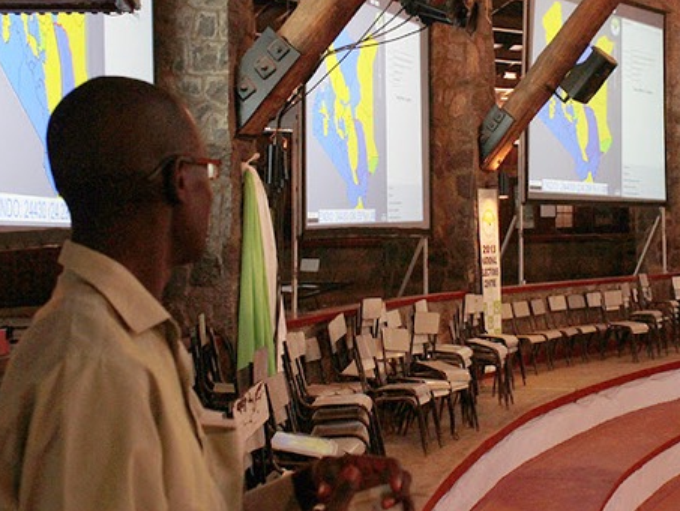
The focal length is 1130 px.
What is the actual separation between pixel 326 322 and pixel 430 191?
256 centimetres

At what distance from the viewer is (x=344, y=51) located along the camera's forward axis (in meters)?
7.94

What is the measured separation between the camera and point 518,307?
1001 cm

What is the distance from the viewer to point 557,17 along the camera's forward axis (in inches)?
418

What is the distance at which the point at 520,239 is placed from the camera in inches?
404

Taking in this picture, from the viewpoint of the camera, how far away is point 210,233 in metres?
6.23

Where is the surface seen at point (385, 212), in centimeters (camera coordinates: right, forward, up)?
(34, 855, 32)

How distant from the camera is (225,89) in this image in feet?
20.3

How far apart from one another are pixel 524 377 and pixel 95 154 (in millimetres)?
8005

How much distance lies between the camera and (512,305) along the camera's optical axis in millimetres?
9936

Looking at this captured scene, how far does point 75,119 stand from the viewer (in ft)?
3.82

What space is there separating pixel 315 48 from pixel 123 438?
5482 mm

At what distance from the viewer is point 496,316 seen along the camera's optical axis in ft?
30.1

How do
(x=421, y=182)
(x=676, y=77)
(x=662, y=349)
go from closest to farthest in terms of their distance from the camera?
(x=421, y=182), (x=662, y=349), (x=676, y=77)

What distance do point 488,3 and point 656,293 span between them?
3.89 meters

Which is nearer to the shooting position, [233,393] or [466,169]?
[233,393]

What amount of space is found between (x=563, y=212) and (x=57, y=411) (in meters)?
17.9

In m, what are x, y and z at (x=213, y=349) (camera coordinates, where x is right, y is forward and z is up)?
(-0.61, 5.60, -0.46)

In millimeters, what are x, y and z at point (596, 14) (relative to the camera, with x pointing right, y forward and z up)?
(2281, 9898, 2144)

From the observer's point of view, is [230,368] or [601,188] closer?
[230,368]

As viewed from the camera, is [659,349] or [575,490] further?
[659,349]

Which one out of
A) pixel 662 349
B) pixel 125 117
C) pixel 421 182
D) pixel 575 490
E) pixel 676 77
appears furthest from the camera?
pixel 676 77

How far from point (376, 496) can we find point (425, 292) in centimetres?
793
